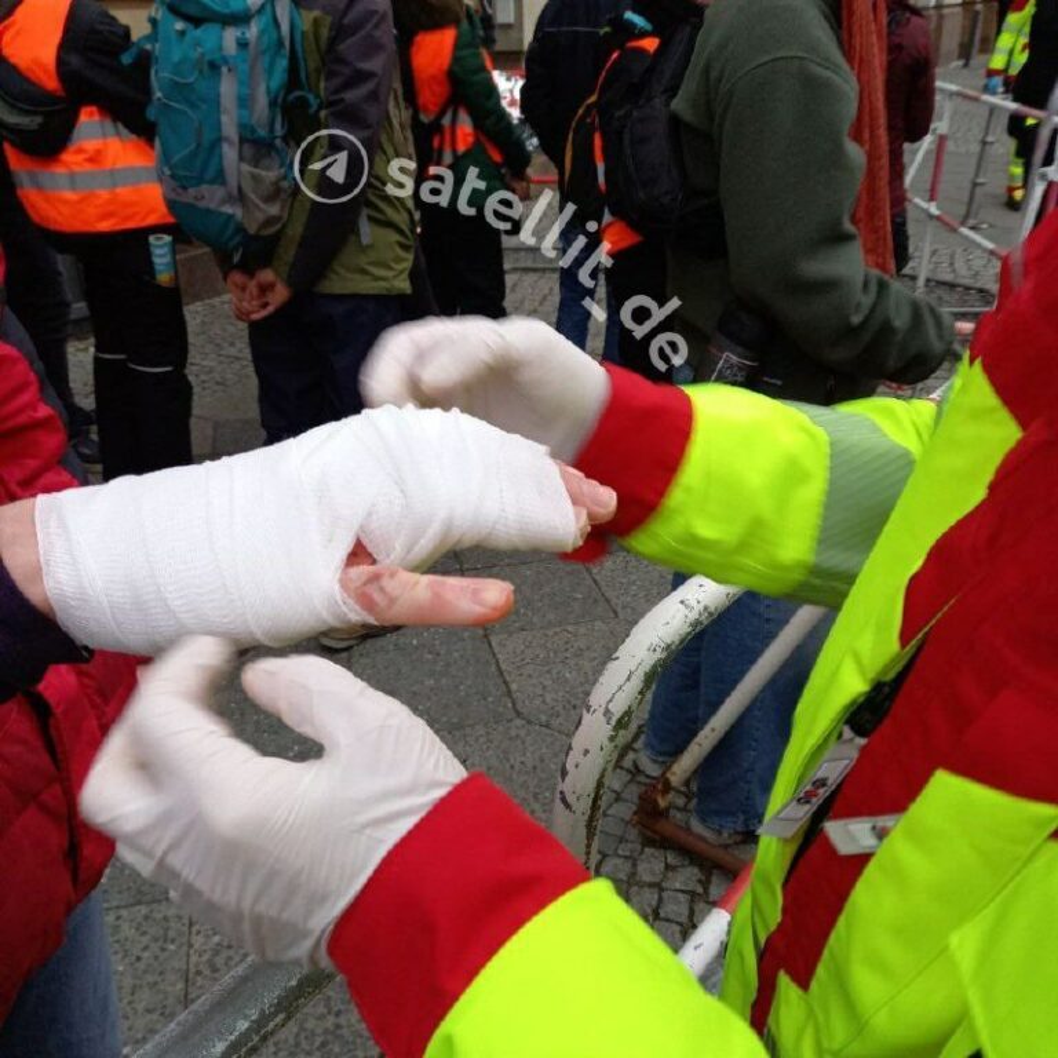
(1) which of the black trousers at [134, 356] and the black backpack at [656, 152] does the camera see from farther away
[A] the black backpack [B] the black trousers
Solution: B
(2) Judging from the image, how far is the black backpack at [656, 152] from the black trousers at [134, 356]?
[A] 1.62 meters [B] 4.87 meters [C] 2.34 meters [D] 3.37 meters
Solution: A
